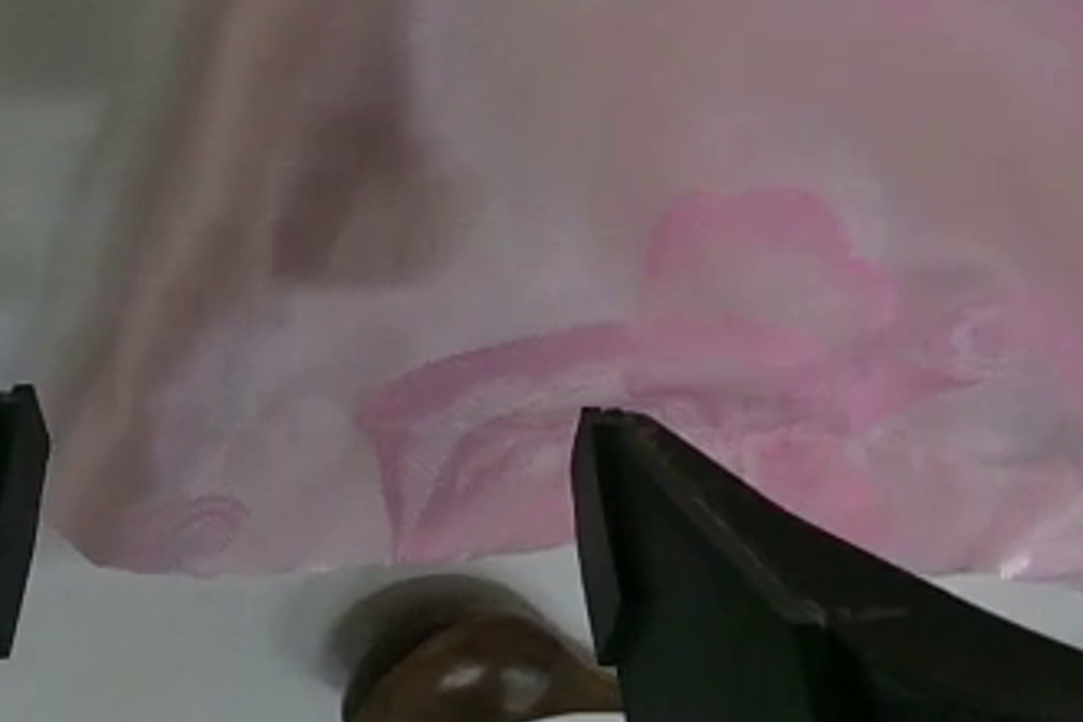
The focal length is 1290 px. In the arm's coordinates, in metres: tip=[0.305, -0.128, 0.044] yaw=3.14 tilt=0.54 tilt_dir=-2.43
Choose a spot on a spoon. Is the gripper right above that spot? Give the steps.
Spoon: pixel (470, 677)
Spot straight below the gripper: (248, 356)
Error right in the image ≈ 0.040 m
Error up in the image ≈ -0.081 m
Image right, in the arm's axes = (cos(yaw), sin(yaw)) = (cos(3.14), sin(3.14)) = (-1.000, 0.002)
Image up, in the arm's axes = (-sin(yaw), cos(yaw)) = (-0.002, -1.000)
Move = error right * image right + error up * image up = 0.040 * (-1.000, 0.002) + (-0.081) * (-0.002, -1.000) = (-0.040, 0.081) m
New position = tip + move = (0.305, -0.128) + (-0.040, 0.081) = (0.265, -0.047) m
Distance to move = sqrt((-0.040)^2 + 0.081^2) = 0.090 m
Lined up (within 0.02 m)? 0.090 >= 0.02, so no
